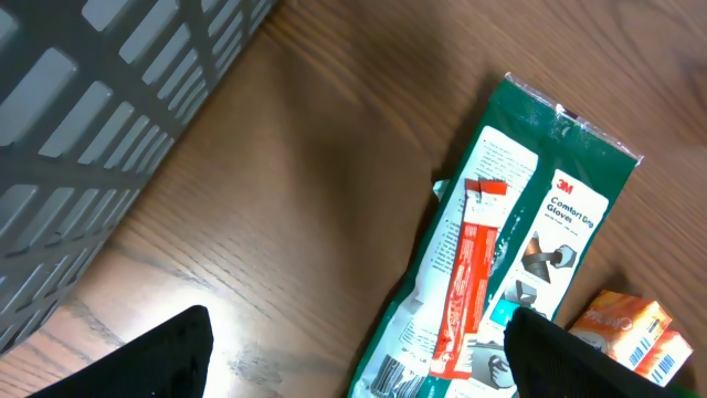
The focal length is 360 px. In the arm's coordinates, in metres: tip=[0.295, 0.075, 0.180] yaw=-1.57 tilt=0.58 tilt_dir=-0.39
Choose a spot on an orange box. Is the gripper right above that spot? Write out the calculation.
Orange box: pixel (624, 321)
Spot straight below the gripper: (296, 259)
Error right in the picture ≈ 0.264 m
Error up in the picture ≈ -0.049 m
Picture right, in the arm's axes = (cos(yaw), sin(yaw)) = (cos(-1.57), sin(-1.57)) = (0.001, -1.000)
Picture up, in the arm's axes = (-sin(yaw), cos(yaw)) = (1.000, 0.001)
Move = error right × picture right + error up × picture up = 0.264 × (0.001, -1.000) + (-0.049) × (1.000, 0.001) = (-0.049, -0.264) m
Target = tip + move = (0.295, 0.075) + (-0.049, -0.264) = (0.246, -0.189) m
Distance to move = √((-0.049)² + (-0.264)²) = 0.269 m
Lined up (within 0.02 m)? 0.269 ≥ 0.02, so no
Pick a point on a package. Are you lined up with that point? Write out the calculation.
Package: pixel (538, 149)
Spot straight below the gripper: (296, 259)
Error right in the picture ≈ 0.179 m
Error up in the picture ≈ 0.087 m
Picture right, in the arm's axes = (cos(yaw), sin(yaw)) = (cos(-1.57), sin(-1.57)) = (0.001, -1.000)
Picture up, in the arm's axes = (-sin(yaw), cos(yaw)) = (1.000, 0.001)
Move = error right × picture right + error up × picture up = 0.179 × (0.001, -1.000) + 0.087 × (1.000, 0.001) = (0.087, -0.179) m
Target = tip + move = (0.295, 0.075) + (0.087, -0.179) = (0.382, -0.104) m
Distance to move = √(0.087² + (-0.179)²) = 0.199 m
Lined up (within 0.02 m)? 0.199 ≥ 0.02, so no
